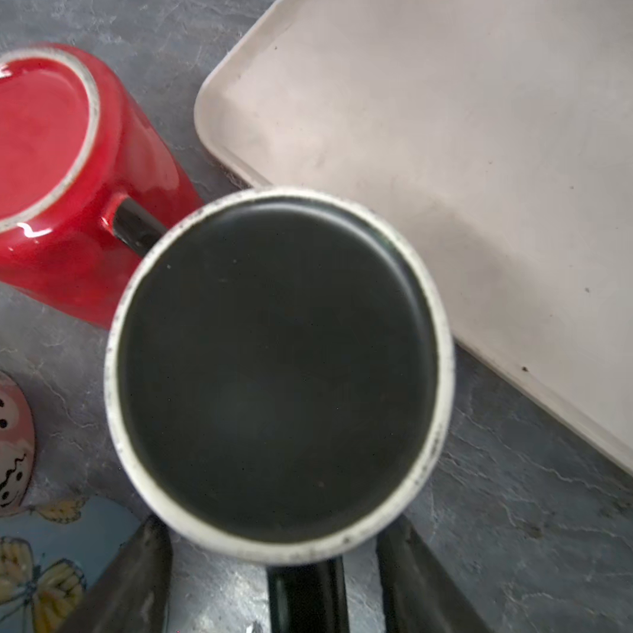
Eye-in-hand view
- How far vertically does the red mug at (21, 151) sit from the gripper's forward line, in the gripper's own frame (metres)? Roughly is fine.
- Shift 0.07 meters up to line up.
- How much approach distance remains between the fingertips and the red mug at (21, 151) (metres)? Roughly is fine.
- 0.08 meters along the approach axis.
- Whether the red mug at (21, 151) is to the gripper's right. (Y/N)
- N.
